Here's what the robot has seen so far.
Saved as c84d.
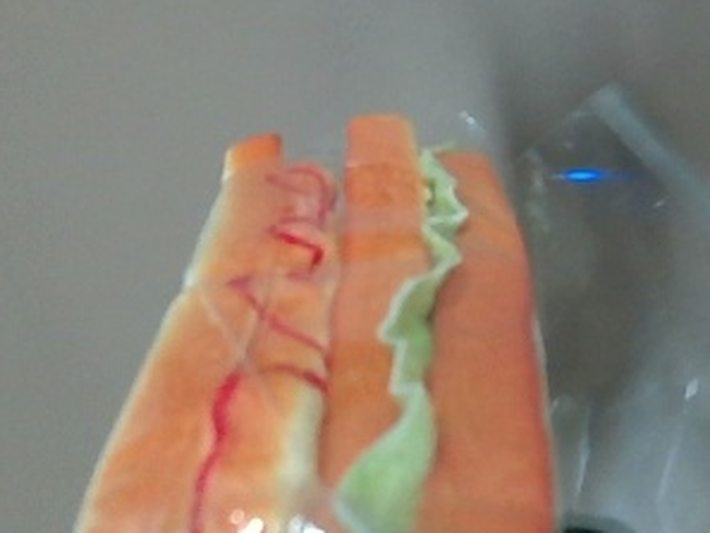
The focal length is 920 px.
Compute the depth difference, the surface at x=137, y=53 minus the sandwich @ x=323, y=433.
31.3 cm.
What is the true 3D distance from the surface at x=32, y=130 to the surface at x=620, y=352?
27.7 cm.
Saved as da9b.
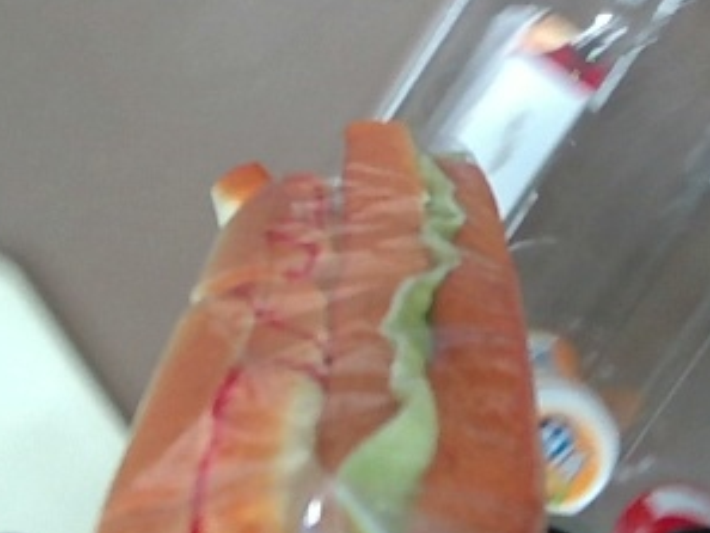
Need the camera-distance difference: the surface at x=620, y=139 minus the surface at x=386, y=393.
41.5 cm.
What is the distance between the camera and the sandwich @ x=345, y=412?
9.5 cm.
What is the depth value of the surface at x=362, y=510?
8.6 cm.
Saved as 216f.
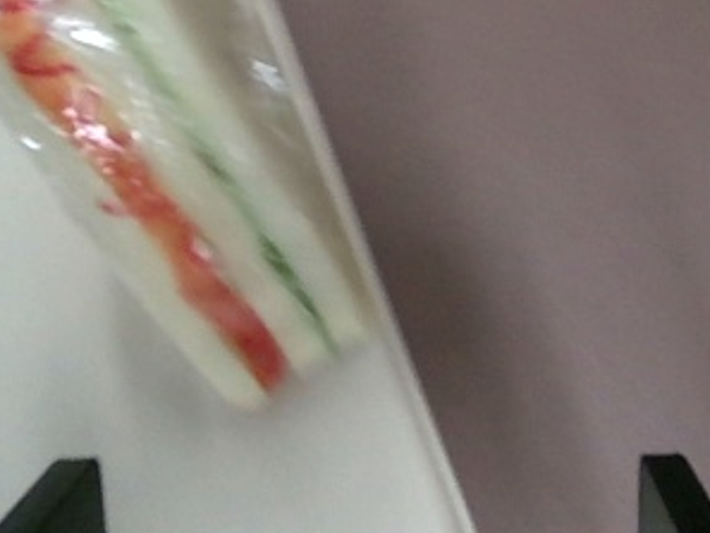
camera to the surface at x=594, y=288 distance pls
29.4 cm.
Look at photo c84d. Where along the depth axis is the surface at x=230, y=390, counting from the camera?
10.0 cm.
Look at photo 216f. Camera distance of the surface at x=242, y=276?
23.2 cm.
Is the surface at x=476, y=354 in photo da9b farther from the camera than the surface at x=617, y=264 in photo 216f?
Nope.
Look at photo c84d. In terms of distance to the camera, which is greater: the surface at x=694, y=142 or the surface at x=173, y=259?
The surface at x=173, y=259.
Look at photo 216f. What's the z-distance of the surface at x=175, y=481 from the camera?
30.3 cm.
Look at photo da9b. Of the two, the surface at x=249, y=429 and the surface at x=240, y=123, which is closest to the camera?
The surface at x=249, y=429.
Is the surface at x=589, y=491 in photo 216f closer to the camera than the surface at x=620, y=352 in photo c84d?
Yep.
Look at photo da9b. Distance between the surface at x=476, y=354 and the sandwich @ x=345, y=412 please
1.8 cm.
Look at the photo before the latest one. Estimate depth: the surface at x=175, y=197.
55.0 cm.
